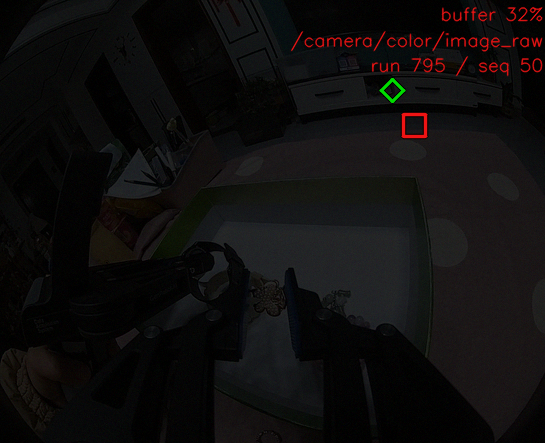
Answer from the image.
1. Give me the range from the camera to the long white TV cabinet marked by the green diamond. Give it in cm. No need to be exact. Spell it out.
One hundred twenty-one centimetres.
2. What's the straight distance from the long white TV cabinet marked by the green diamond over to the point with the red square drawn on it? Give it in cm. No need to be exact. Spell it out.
Thirty-seven centimetres.
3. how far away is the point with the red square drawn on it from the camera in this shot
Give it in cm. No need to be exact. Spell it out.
One hundred twelve centimetres.
